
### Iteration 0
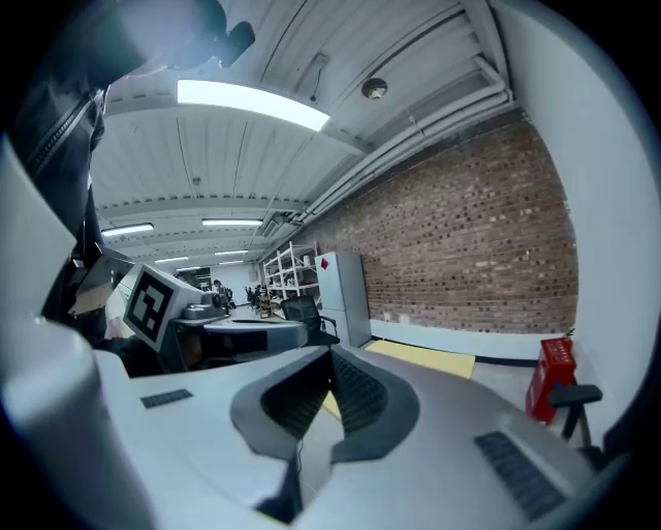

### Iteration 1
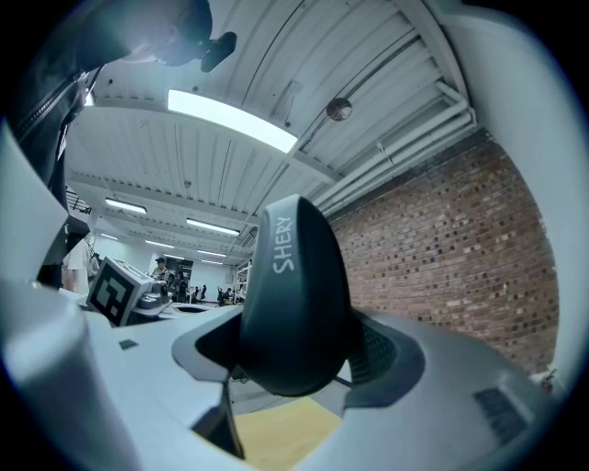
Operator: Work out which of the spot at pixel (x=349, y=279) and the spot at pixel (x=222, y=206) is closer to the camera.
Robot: I'd say the spot at pixel (x=349, y=279).
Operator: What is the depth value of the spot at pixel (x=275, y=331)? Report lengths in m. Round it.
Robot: Around 0.1 m.
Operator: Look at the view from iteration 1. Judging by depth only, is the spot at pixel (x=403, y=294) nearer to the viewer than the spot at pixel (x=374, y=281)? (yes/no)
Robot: Yes
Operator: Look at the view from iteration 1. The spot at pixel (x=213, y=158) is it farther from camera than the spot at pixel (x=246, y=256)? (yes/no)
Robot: No
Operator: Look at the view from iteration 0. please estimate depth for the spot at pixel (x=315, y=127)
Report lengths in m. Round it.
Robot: About 1.1 m.
